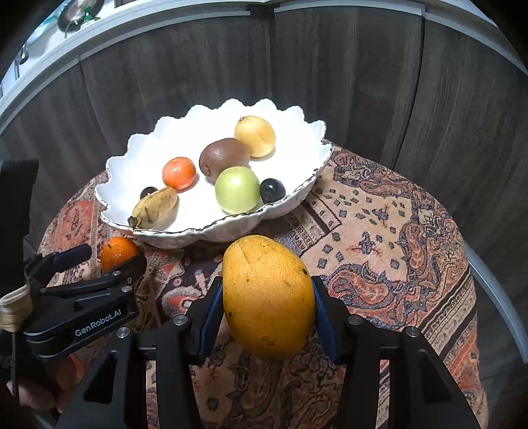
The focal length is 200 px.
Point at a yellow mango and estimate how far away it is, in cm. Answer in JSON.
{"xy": [267, 296], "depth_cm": 8.9}
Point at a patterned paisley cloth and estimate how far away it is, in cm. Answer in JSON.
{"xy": [395, 231], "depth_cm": 19.3}
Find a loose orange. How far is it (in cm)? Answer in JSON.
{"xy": [116, 252], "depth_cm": 15.7}
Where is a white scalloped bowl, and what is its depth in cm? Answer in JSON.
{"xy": [148, 144], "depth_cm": 26.0}
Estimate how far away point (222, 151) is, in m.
0.217
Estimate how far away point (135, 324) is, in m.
0.145
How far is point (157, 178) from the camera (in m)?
0.256
